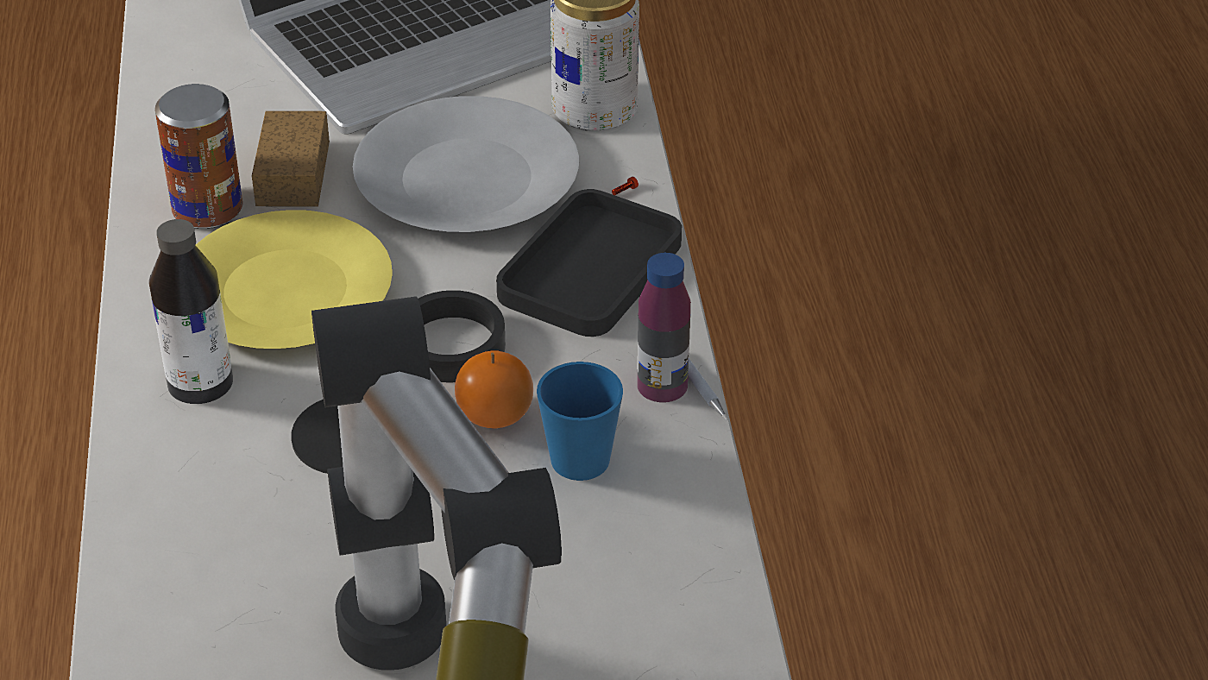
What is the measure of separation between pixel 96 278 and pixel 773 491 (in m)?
1.045

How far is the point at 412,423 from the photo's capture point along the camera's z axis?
4.426 ft

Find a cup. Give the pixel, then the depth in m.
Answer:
(580,417), 1.767 m

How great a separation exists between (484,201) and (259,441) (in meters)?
0.362

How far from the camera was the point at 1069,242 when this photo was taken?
3.176 metres

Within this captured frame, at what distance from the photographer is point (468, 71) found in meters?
2.162

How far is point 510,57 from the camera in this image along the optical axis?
2.180 metres

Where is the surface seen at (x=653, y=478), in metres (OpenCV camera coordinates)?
(0.040, 0.113, 1.749)

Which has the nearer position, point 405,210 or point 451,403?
point 451,403

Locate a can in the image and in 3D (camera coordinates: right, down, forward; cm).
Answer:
(199, 155), at (-36.3, -16.5, 193.1)

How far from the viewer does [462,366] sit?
5.839 feet

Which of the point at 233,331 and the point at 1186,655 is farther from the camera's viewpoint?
the point at 1186,655

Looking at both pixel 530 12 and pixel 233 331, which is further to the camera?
pixel 530 12

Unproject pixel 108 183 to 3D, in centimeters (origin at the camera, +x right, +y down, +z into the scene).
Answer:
(-75.5, -23.8, 327.8)

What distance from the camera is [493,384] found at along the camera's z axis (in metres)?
1.752

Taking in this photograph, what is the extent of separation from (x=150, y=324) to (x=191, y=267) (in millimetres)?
175

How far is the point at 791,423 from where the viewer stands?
9.471 feet

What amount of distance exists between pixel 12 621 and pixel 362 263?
0.946m

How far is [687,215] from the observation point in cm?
322.2
